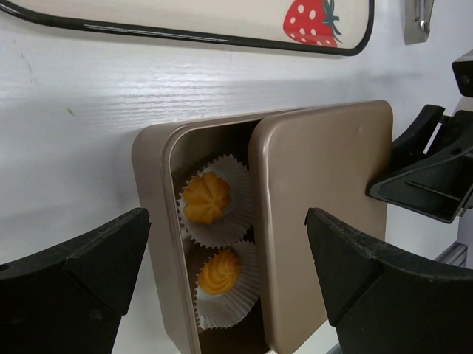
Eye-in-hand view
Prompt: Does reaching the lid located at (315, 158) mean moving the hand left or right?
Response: right

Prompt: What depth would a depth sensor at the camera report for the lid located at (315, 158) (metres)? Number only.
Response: 0.210

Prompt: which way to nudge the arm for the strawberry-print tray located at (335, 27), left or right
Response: right

